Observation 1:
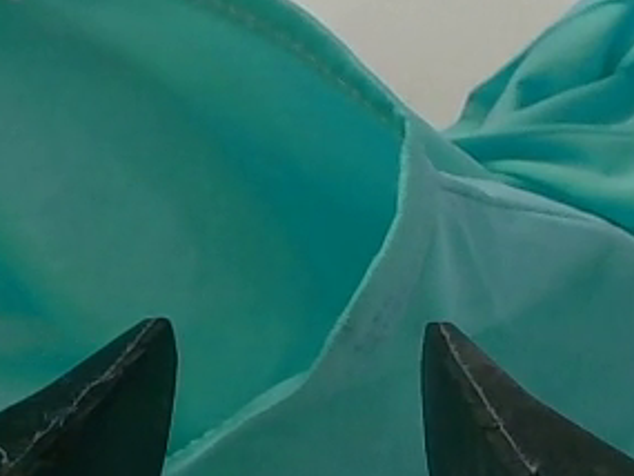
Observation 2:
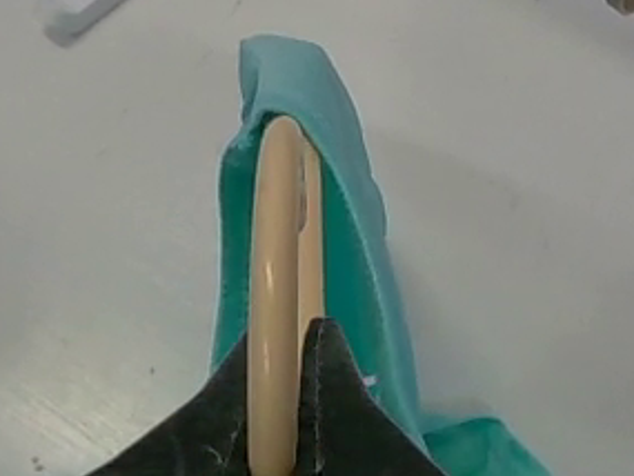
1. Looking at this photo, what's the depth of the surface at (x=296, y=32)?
It's 651 mm away.
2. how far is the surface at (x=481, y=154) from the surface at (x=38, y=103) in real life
Around 316 mm.
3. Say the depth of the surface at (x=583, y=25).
Depth: 645 mm.
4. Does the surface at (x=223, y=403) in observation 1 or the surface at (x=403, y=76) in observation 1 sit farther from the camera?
The surface at (x=403, y=76) in observation 1 is the farther one.
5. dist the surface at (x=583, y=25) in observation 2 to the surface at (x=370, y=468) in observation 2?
~620 mm
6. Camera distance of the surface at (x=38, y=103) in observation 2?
About 627 mm.
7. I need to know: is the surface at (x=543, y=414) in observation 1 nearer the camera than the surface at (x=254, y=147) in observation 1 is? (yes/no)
Yes
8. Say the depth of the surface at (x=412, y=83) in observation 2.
Somewhere near 625 mm.
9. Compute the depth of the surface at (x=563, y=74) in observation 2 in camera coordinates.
The depth is 624 mm.
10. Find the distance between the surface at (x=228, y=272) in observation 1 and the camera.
The camera is 203 mm from the surface at (x=228, y=272) in observation 1.
